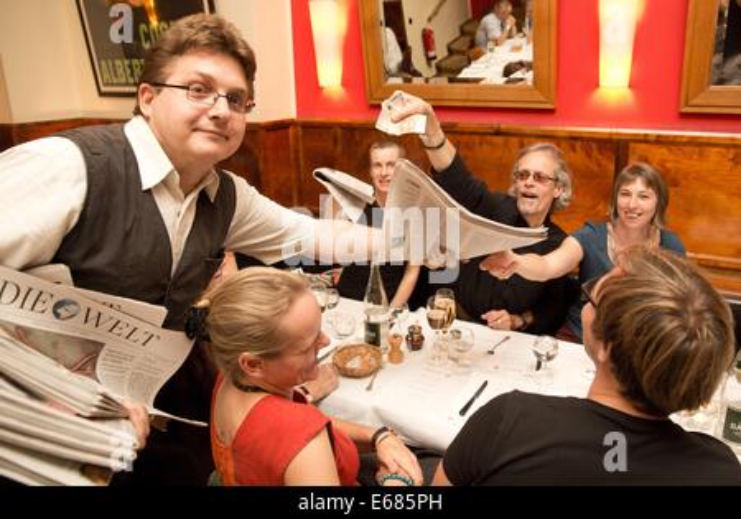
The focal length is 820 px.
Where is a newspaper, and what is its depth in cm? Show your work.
Position in the image: (432, 221)
Opposite edges: (315, 177), (539, 241)
Apparent span = √((539 - 315)² + (241 - 177)²) = 233 px
Actual span ≈ 57.7 cm
Depth = focal length × actual span / apparent span = 820 × 57.7 / 233 = 203.1 cm
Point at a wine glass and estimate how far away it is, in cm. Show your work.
Position in the image: (542, 360)
Opposite edges: (540, 391), (545, 335)
Apparent span = √((545 - 540)² + (391 - 335)²) = 56 px
Actual span ≈ 14.2 cm
Depth = focal length × actual span / apparent span = 820 × 14.2 / 56 = 207.9 cm
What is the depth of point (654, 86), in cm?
318.2
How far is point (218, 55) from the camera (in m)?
1.80
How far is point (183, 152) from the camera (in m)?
1.81
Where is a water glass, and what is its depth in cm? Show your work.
Position in the image: (460, 350)
Opposite edges: (460, 328), (461, 373)
Apparent span = √((461 - 460)² + (373 - 328)²) = 45 px
Actual span ≈ 11.5 cm
Depth = focal length × actual span / apparent span = 820 × 11.5 / 45 = 209.6 cm
